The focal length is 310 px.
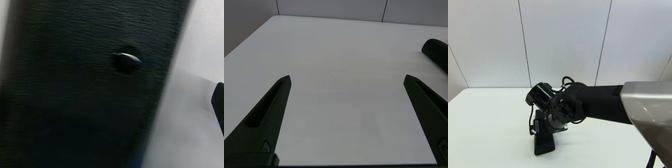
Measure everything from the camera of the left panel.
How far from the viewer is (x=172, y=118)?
6.59 inches

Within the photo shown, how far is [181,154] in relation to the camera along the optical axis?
0.169m

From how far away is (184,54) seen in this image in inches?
6.46

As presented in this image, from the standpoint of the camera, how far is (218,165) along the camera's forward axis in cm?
17.0

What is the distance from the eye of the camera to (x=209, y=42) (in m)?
0.163

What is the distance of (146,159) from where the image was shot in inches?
6.68

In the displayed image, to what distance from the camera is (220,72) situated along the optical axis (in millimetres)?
165

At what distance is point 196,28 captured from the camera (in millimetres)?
163

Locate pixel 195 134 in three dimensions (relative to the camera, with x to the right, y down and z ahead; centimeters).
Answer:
(4.2, 2.7, 16.8)

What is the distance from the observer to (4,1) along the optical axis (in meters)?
0.163

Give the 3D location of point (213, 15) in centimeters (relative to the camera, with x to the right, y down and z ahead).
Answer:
(4.8, -3.3, 16.2)

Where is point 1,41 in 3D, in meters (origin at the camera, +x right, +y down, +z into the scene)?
(-0.061, -0.023, 0.165)
